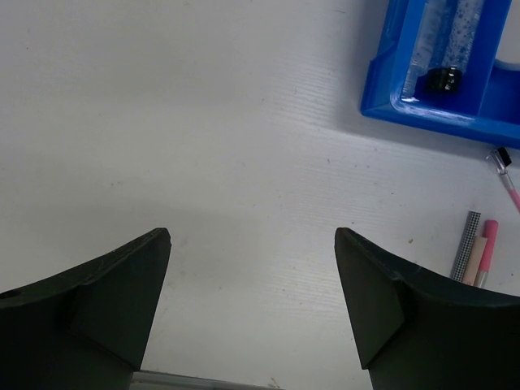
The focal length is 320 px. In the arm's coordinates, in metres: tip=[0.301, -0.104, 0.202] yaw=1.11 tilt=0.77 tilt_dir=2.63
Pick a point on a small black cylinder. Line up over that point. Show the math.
Small black cylinder: at (444, 79)
Spot straight below the gripper: (248, 193)
Error right in the image: about 0.185 m
Error up in the image: about 0.109 m
Image right, in the arm's axes = (cos(yaw), sin(yaw)) = (cos(1.11), sin(1.11)) = (0.445, 0.896)
Image up, in the arm's axes = (-sin(yaw), cos(yaw)) = (-0.896, 0.445)
Move = error right * image right + error up * image up = 0.185 * (0.445, 0.896) + 0.109 * (-0.896, 0.445) = (-0.015, 0.214) m
New position = tip + move = (0.301, -0.104) + (-0.015, 0.214) = (0.286, 0.110) m
Length of the move = sqrt((-0.015)^2 + 0.214^2) = 0.215 m
Lined up before moving (within 0.02 m)? 0.215 >= 0.02, so no
